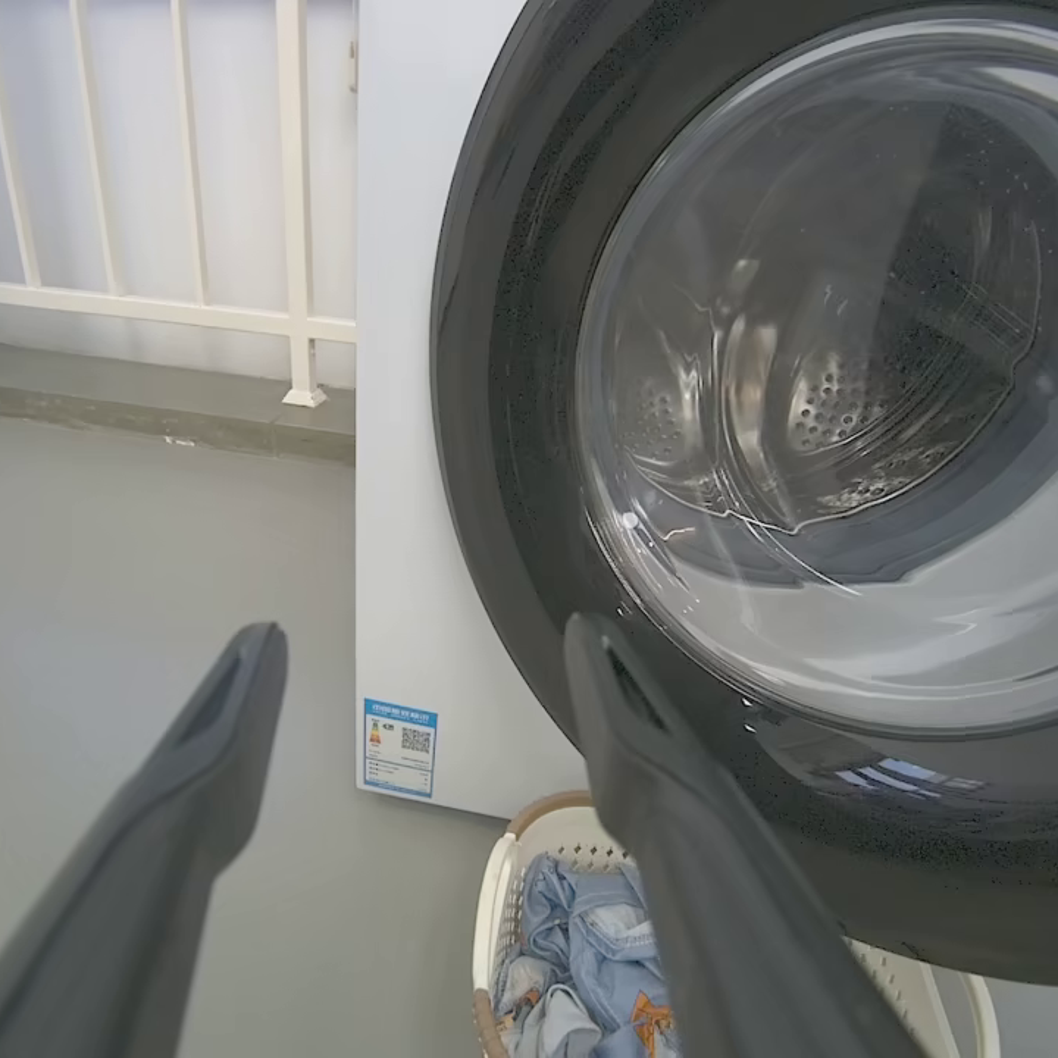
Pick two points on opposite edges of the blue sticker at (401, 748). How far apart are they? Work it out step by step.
Actual size ≈ 6.1 cm
Opposite edges: (364, 745), (434, 751)
Size in pixels = √((434 - 364)² + (751 - 745)²) = 70 px
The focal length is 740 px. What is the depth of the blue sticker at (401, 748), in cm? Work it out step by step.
Depth = focal length · actual size / size in pixels = 740 · 6.1 / 70 = 64.5 cm
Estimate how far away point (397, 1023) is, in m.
0.507
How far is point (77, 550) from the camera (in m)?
1.019
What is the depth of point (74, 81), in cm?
116.8
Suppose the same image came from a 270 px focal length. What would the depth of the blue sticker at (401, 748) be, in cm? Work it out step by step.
Depth = focal length · actual size / size in pixels = 270 · 6.1 / 70 = 23.5 cm
